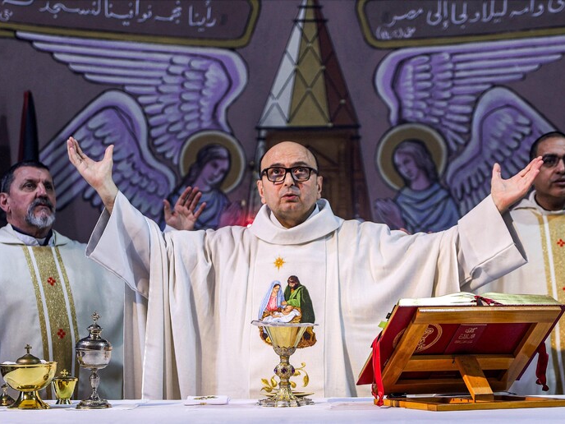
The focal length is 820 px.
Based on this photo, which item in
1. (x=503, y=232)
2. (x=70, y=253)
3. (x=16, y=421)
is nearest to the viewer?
(x=16, y=421)

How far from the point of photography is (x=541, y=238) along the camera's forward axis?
19.1ft

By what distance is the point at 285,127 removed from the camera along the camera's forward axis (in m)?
6.47

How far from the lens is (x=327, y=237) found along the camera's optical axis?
196 inches

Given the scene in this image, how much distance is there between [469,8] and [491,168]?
1.35 metres

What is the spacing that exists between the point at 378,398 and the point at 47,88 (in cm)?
440

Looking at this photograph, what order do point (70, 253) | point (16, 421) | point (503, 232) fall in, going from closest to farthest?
point (16, 421), point (503, 232), point (70, 253)

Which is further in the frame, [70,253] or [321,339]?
[70,253]

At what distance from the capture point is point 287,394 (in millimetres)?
3150

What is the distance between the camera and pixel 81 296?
590 centimetres

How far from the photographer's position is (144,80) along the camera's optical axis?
260 inches

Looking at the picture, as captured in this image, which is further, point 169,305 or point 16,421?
point 169,305

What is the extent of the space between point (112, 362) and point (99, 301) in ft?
1.54

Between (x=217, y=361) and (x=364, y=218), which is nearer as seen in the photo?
(x=217, y=361)

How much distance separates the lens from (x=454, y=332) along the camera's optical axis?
10.2 feet

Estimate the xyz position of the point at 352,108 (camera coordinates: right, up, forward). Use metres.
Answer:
(0.56, 0.82, 6.49)

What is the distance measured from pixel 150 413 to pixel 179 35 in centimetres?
436

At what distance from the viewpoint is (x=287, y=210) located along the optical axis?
4.83 metres

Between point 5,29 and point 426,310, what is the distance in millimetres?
4863

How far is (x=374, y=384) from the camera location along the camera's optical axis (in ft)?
10.5

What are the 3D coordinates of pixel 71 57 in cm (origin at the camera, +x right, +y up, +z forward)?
(-169, 124, 658)

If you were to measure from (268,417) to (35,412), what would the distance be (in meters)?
0.91

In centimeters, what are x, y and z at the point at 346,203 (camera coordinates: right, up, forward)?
(50, 7, 636)
